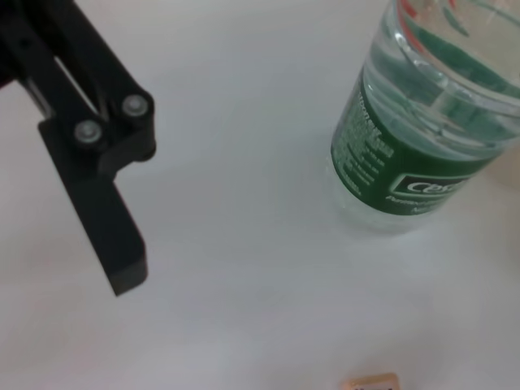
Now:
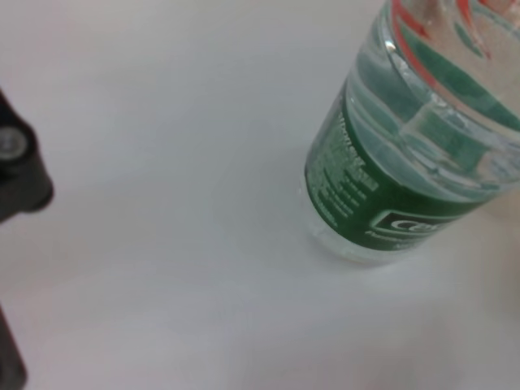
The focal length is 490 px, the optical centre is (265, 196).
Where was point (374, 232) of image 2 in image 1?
[394, 197]
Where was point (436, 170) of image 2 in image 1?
[440, 132]
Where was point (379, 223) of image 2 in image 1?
[397, 187]
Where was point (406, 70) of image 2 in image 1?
[410, 50]
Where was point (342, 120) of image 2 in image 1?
[361, 98]
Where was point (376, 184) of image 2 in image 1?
[392, 151]
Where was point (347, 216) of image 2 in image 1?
[369, 184]
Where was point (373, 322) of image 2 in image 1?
[397, 281]
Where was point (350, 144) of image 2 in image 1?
[368, 118]
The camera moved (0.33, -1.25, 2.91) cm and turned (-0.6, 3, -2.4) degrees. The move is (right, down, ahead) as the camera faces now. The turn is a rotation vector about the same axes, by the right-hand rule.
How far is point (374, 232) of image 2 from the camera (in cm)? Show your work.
Match in image 1: (394, 197)
Lens distortion: small
With the camera's turn undone = (394, 197) rotated by (0.6, -3, 2.4) degrees = (367, 197)
Shift in y = 197 − 232 = -35 px
Pixels from centre = 197 − 196 = 1 px
Depth = (focal length × move down − pixels from centre × move ahead) / shift = (490 × (-1.25) − 1 × 2.91) / (-35) = (-612.5 − 2.91) / (-35) = -615.41 / (-35) = 17.6 cm
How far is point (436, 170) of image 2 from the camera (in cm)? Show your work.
Match in image 1: (440, 132)
Lens distortion: small
With the camera's turn undone = (440, 132) rotated by (0.6, -3, 2.4) degrees = (414, 135)
Shift in y = 135 − 170 = -35 px
Pixels from centre = 135 − 196 = -61 px
Depth = (focal length × move down − pixels from centre × move ahead) / shift = (490 × (-1.25) − (-61) × 2.91) / (-35) = (-612.5 − (-177.51)) / (-35) = -434.99 / (-35) = 12.4 cm
